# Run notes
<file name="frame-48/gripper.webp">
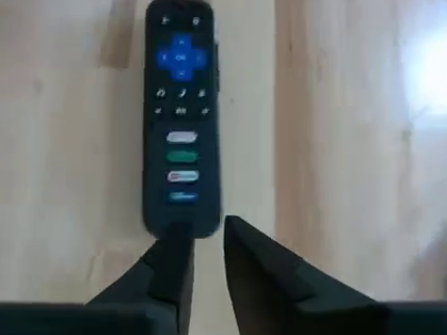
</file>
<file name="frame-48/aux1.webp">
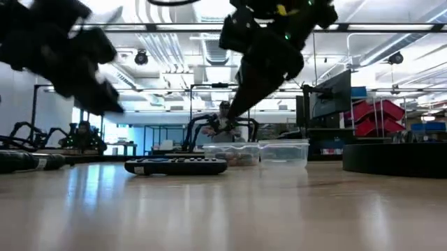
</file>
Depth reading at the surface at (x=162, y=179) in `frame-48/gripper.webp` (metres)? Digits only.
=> 0.170
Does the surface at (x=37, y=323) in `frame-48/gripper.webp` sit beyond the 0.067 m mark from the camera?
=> no
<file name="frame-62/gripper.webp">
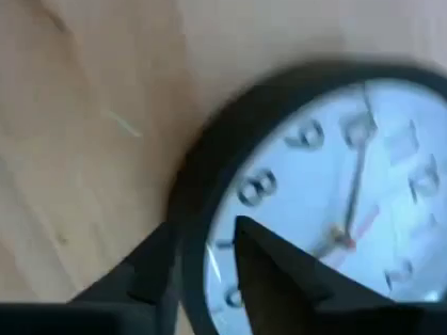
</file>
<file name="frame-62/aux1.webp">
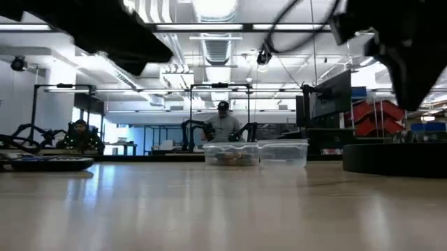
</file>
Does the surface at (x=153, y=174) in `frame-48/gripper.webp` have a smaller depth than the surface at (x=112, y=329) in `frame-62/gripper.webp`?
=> no
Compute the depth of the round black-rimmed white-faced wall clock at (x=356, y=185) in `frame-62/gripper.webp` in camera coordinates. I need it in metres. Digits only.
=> 0.207
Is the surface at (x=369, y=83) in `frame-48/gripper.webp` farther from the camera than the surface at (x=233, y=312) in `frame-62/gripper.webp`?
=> yes
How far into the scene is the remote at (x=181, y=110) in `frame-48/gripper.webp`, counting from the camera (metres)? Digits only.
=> 0.181
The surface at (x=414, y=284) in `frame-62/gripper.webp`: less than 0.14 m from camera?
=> no
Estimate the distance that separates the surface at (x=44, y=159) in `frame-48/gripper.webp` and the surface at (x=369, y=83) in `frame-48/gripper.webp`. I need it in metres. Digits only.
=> 0.218
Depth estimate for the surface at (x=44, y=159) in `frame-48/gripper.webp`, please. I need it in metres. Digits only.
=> 0.184
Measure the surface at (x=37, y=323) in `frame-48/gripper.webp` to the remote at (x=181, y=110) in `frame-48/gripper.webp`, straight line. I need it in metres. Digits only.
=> 0.155
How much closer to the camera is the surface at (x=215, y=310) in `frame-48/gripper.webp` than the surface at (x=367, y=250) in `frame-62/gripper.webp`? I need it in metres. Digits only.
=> 0.039
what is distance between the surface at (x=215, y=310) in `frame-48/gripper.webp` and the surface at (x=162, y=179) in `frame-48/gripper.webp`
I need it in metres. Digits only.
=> 0.078
